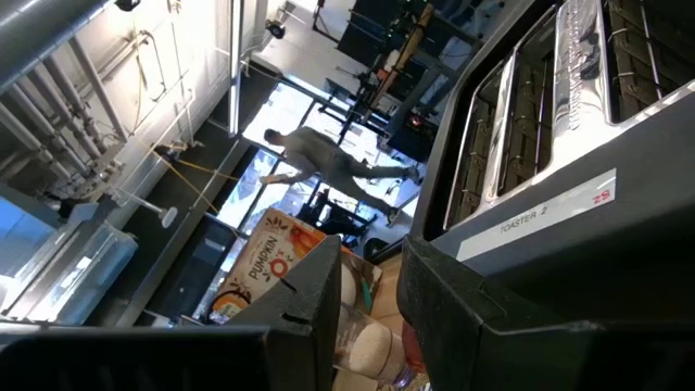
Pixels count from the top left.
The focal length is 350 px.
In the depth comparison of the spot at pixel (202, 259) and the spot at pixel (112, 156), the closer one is the spot at pixel (112, 156).
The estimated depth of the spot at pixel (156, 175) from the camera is 3.7 m.
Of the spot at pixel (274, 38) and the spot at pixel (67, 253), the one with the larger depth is the spot at pixel (274, 38).
